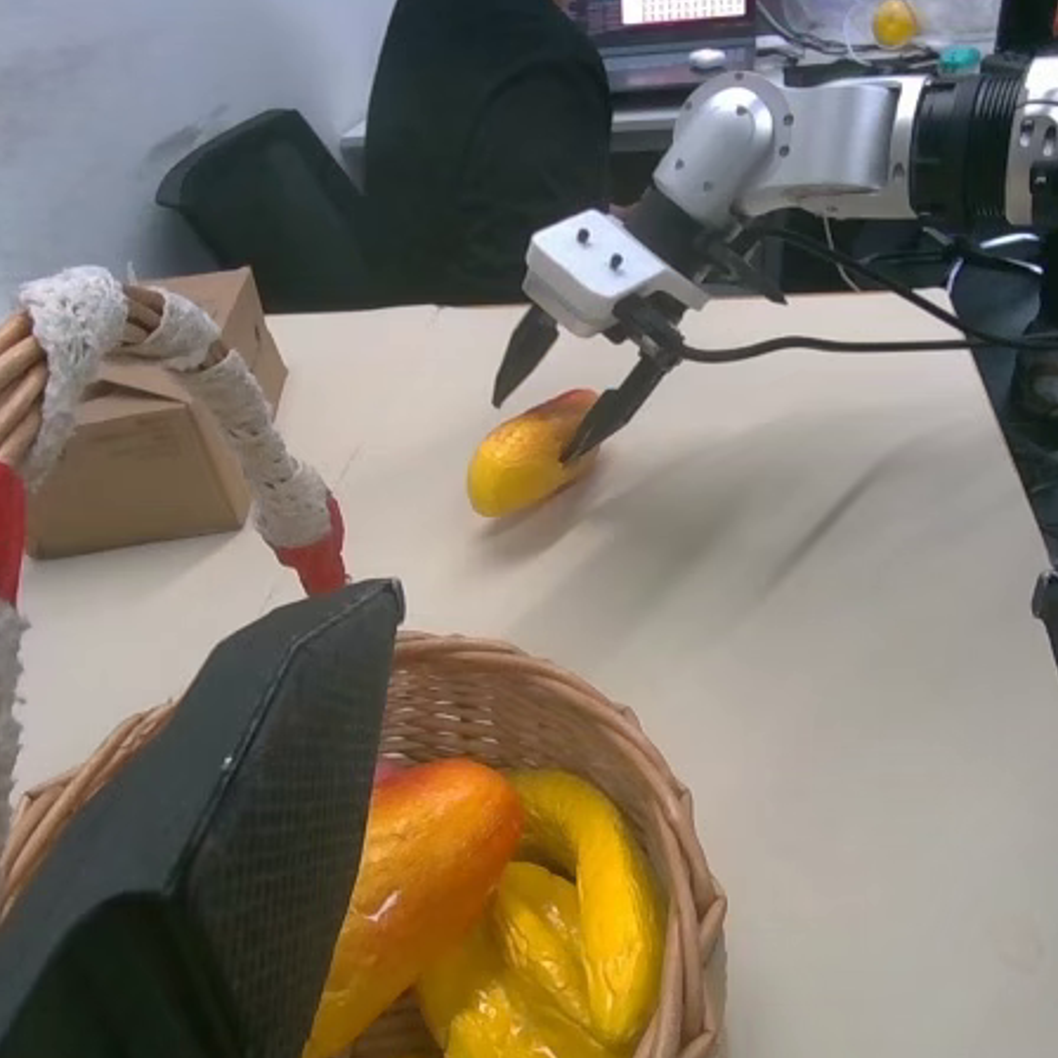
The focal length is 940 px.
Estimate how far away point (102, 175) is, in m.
0.843
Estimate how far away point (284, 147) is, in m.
1.021
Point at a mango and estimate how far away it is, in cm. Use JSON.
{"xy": [516, 471], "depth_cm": 49.2}
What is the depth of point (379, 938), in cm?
24.2
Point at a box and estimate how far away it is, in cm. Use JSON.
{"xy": [145, 475], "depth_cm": 51.9}
